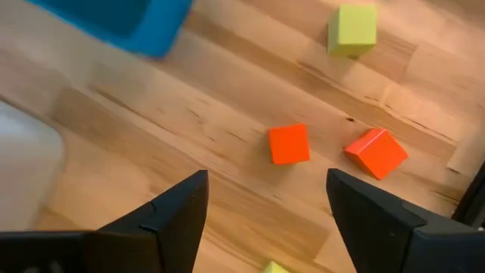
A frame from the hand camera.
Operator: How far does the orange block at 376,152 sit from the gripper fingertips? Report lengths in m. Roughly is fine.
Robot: About 0.13 metres straight-line.
